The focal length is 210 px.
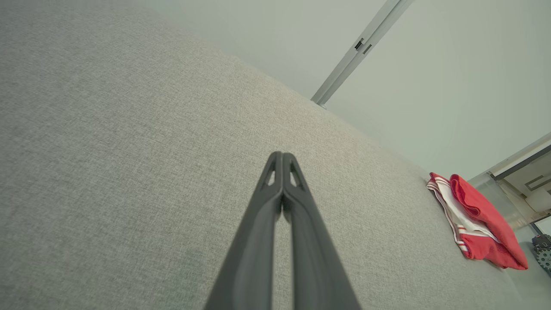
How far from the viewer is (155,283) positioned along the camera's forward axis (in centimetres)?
13.5

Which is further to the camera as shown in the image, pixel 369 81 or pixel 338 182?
pixel 369 81

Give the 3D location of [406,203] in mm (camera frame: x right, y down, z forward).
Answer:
(222, 93, 352)

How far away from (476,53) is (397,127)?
344 millimetres

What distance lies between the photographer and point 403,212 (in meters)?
0.33

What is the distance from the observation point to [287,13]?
59.9cm

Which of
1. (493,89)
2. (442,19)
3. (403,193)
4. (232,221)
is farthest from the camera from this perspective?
(493,89)

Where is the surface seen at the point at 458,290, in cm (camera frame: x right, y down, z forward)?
(25.9, 20.3, 28.3)

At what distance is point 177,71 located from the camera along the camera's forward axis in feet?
0.88

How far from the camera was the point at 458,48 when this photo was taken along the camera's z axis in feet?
2.15

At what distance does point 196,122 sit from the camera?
0.23 m

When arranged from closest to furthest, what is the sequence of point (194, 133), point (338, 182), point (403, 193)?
point (194, 133) → point (338, 182) → point (403, 193)

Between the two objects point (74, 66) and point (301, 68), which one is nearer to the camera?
point (74, 66)

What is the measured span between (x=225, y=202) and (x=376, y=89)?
748mm

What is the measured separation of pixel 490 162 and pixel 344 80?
2.894 feet

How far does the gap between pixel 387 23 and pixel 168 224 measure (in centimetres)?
75.7

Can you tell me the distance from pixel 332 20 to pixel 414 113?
489 millimetres

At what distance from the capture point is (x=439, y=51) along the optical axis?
0.67 metres

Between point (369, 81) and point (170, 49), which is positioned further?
point (369, 81)

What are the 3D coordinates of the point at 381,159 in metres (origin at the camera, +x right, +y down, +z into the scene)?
(0.214, 0.022, 0.424)

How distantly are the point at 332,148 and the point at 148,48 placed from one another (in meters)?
0.30

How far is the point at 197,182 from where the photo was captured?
0.19 meters

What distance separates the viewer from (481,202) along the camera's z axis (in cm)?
42.5
